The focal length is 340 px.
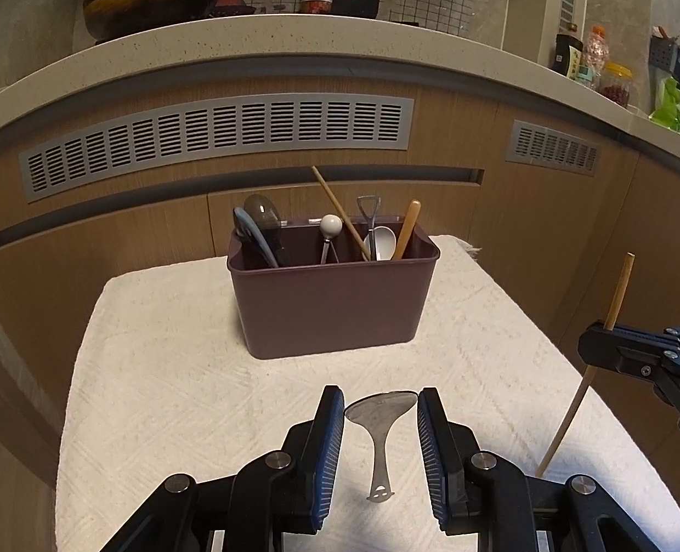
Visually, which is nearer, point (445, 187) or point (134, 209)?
point (134, 209)

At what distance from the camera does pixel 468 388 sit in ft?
0.979

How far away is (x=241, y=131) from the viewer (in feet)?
1.323

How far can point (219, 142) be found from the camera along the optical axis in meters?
0.403

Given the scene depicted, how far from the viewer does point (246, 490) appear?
66 millimetres

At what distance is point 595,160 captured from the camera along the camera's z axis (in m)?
0.566

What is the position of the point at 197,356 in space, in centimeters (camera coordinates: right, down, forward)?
(-14.9, 7.9, 32.2)

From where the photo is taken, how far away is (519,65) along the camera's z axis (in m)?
0.396

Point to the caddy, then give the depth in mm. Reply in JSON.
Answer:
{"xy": [334, 297], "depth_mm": 297}

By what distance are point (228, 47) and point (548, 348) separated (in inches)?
20.74

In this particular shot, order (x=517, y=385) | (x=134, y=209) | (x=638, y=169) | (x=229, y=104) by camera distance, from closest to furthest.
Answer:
1. (x=517, y=385)
2. (x=229, y=104)
3. (x=134, y=209)
4. (x=638, y=169)

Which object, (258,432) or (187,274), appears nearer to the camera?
(258,432)

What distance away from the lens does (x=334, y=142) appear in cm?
44.5

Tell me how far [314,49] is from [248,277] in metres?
0.290

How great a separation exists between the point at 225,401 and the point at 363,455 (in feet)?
0.434

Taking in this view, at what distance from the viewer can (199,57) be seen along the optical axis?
31.4 cm

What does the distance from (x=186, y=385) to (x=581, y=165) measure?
0.799 m

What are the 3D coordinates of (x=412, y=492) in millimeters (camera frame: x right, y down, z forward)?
(52, 163, 213)
